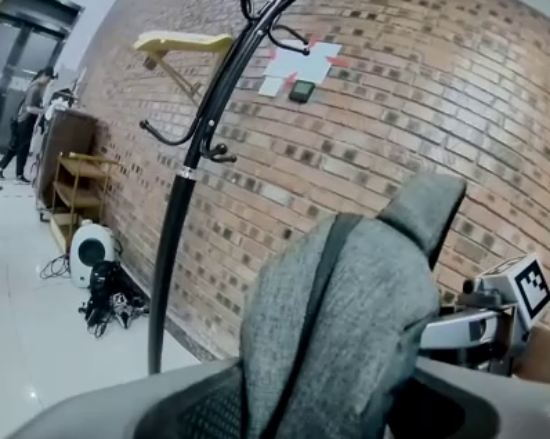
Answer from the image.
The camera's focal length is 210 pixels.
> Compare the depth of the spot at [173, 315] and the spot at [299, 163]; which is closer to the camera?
the spot at [299, 163]
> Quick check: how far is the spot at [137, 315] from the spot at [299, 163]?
1.281 metres
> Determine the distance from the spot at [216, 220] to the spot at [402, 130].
0.846 metres
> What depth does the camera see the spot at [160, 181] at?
1.219 metres
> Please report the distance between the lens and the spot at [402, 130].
0.631 metres
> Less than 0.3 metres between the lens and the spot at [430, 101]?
no
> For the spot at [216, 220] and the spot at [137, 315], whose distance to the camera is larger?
the spot at [137, 315]
